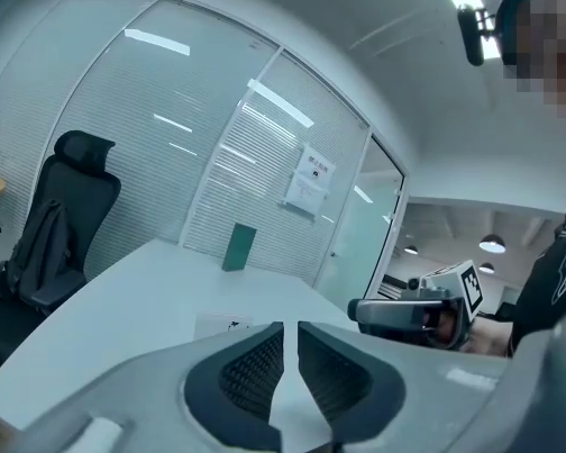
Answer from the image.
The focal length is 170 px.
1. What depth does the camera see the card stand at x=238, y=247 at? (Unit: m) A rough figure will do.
Approximately 0.9 metres.
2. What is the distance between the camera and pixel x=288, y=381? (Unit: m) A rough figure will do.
0.3 metres, roughly.
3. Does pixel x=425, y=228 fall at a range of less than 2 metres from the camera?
No.
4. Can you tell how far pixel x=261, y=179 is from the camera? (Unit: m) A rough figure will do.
Somewhere near 1.1 metres.
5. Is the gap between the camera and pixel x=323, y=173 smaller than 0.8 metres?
No.
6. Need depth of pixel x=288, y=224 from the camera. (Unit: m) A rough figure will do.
1.2 metres or so.
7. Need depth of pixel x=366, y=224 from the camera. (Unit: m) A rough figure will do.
Pixel x=366, y=224 sits about 1.8 metres away.
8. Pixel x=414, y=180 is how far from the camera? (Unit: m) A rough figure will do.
I'd estimate 2.0 metres.
